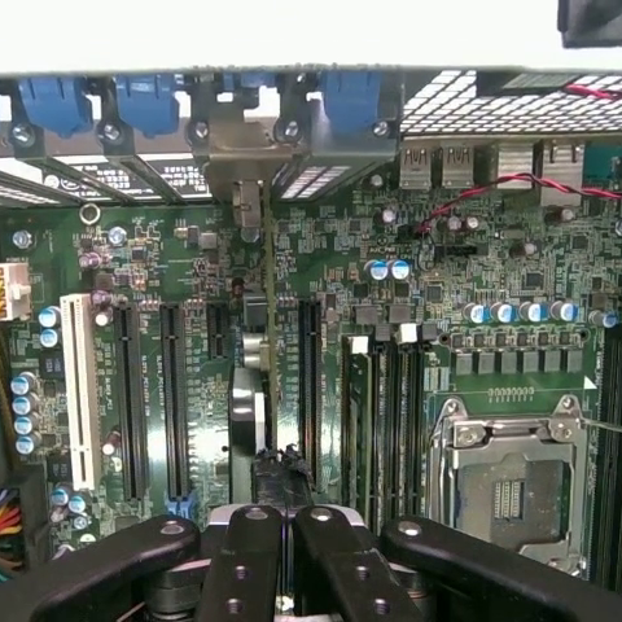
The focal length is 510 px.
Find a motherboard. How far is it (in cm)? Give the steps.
Position in the image: (426, 366)
Edges: (11, 344), (604, 375)
Size in pixels = sqrt((604 - 11)^2 + (375 - 344)^2) = 594 px
Physical size ≈ 27.5 cm
Distance from the camera = focal length * physical size / size in pixels = 510 * 27.5 / 594 = 23.6 cm
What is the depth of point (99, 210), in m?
0.222
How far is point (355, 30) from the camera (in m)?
0.074
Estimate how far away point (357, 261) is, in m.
0.229
